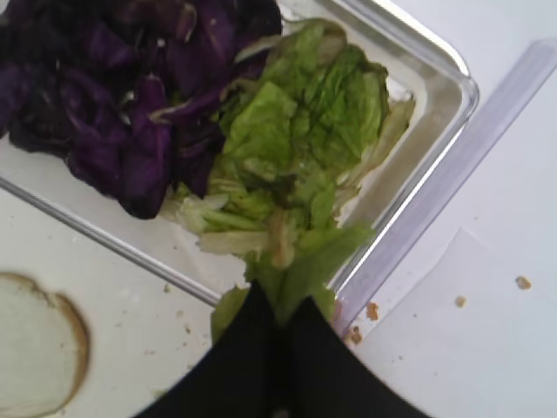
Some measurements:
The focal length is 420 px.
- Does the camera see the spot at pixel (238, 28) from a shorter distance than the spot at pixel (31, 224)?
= Yes
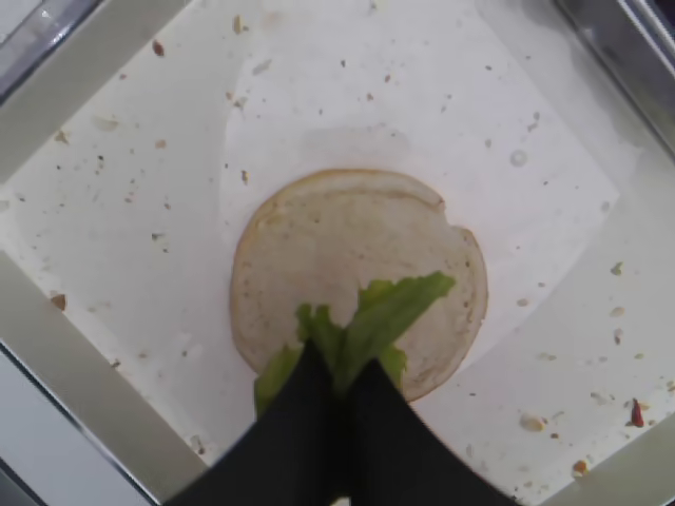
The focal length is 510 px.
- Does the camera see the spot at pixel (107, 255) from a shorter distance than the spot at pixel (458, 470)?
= No
